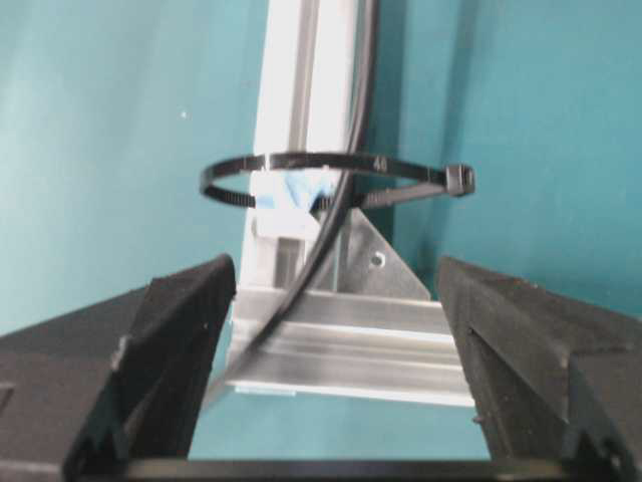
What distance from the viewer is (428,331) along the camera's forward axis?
193 millimetres

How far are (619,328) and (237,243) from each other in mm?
152

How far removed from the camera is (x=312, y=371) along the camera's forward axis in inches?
7.43

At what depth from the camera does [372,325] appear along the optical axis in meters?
0.193

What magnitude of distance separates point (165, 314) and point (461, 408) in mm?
143

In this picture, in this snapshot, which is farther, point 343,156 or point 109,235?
point 109,235

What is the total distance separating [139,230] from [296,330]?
0.070 m

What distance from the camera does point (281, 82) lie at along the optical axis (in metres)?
0.212

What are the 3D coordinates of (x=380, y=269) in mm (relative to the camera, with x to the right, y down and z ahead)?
(20, 6, 201)

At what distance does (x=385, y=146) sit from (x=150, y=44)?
9.4 centimetres

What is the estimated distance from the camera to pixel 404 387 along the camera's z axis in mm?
187

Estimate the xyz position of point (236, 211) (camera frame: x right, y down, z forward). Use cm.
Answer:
(-2.8, -1.3, 22.8)

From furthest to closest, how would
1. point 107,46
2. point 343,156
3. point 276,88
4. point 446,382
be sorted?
point 107,46
point 276,88
point 446,382
point 343,156

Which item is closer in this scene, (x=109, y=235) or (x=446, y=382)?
(x=446, y=382)

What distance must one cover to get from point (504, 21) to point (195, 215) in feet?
0.459

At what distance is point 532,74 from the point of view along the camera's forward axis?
247 millimetres

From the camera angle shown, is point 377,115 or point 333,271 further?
point 377,115

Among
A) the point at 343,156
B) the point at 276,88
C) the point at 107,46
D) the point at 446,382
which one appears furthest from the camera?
the point at 107,46

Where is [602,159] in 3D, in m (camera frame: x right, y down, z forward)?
(0.105, -0.034, 0.241)

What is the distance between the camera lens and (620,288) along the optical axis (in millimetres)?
230

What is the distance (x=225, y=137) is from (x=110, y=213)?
0.048m

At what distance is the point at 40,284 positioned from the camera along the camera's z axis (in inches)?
8.59

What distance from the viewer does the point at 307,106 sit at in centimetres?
21.2
